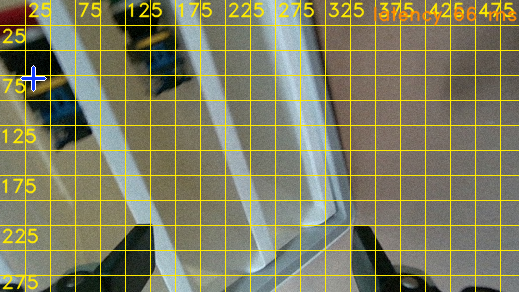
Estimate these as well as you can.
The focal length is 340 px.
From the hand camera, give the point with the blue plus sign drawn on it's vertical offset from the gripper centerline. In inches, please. 3.2 inches up
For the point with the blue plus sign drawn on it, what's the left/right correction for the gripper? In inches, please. 4.8 inches to the left
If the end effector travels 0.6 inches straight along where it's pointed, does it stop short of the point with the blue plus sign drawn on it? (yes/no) yes
